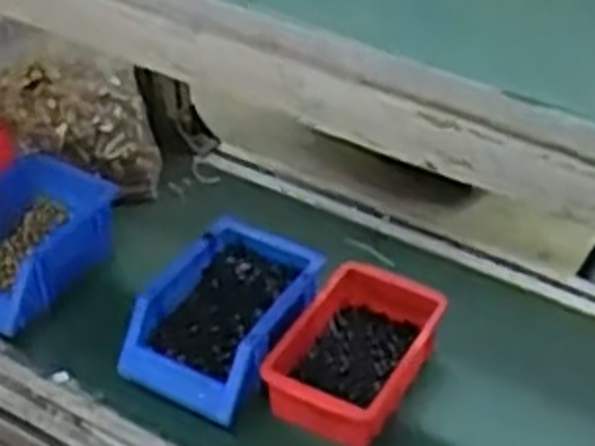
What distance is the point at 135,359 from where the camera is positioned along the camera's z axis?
0.869 m

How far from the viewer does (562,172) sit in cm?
49.4

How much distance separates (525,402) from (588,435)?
5.1cm

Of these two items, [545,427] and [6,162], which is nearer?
[545,427]

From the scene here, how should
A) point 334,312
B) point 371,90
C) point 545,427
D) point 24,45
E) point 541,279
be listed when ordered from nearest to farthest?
1. point 371,90
2. point 545,427
3. point 334,312
4. point 541,279
5. point 24,45

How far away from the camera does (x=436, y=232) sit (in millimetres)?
1025

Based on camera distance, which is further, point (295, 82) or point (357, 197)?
point (357, 197)

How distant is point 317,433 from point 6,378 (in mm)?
266

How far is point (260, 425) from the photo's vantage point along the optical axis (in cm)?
83.1

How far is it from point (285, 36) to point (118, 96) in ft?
1.802

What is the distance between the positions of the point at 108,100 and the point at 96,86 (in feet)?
0.061

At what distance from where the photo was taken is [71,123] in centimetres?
101.3

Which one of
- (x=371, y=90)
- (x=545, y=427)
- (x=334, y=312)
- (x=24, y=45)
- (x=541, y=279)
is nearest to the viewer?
(x=371, y=90)

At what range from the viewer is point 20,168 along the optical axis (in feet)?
3.198

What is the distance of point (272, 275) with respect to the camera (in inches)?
35.35

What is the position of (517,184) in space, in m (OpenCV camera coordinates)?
(0.105, -0.018, 0.512)

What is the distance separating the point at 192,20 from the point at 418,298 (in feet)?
1.318

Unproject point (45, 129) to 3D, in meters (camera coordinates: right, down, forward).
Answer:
(-0.230, -0.086, 1.001)

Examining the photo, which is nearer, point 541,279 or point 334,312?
point 334,312

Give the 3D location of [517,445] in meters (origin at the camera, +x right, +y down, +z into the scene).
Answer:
(0.161, 0.162, 0.792)

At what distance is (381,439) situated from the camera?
834mm

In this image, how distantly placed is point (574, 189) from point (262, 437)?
1.343 ft

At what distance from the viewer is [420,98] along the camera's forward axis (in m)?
0.503
